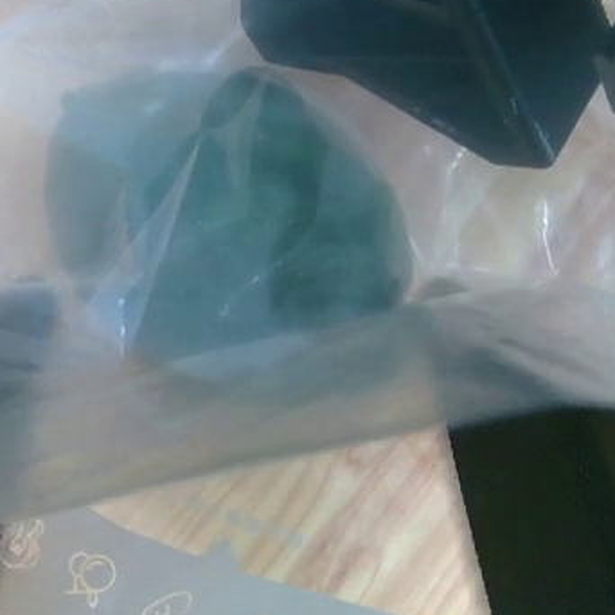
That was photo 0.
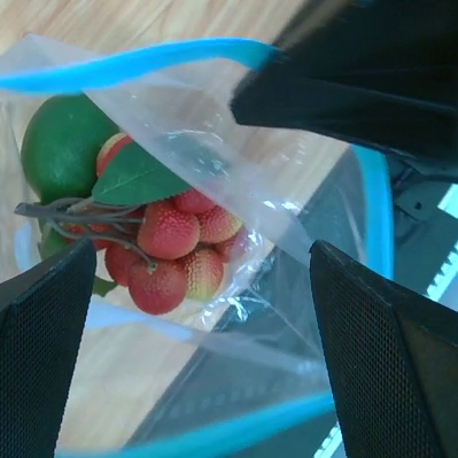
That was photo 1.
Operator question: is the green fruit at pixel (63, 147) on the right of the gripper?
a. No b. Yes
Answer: a.
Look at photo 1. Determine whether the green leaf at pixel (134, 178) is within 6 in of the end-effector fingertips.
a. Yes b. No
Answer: a.
